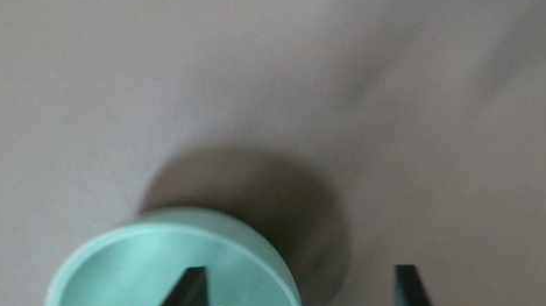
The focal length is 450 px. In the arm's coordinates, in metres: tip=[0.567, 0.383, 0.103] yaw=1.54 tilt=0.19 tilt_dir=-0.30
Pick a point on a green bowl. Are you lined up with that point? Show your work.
Green bowl: at (115, 280)
Where the gripper would land: (320, 170)
Offset right in the picture ≈ -0.118 m
Offset up in the picture ≈ -0.063 m
Picture right, in the arm's axes = (cos(yaw), sin(yaw)) = (cos(1.54), sin(1.54)) = (0.031, 1.000)
Picture up, in the arm's axes = (-sin(yaw), cos(yaw)) = (-1.000, 0.031)
Move = offset right · picture right + offset up · picture up = -0.118 · (0.031, 1.000) + (-0.063) · (-1.000, 0.031) = (0.059, -0.120) m
Goal = tip + move = (0.567, 0.383) + (0.059, -0.120) = (0.626, 0.263) m
Length of the move = √(0.059² + (-0.120)²) = 0.134 m
Lined up (within 0.02 m)? 0.134 ≥ 0.02, so no
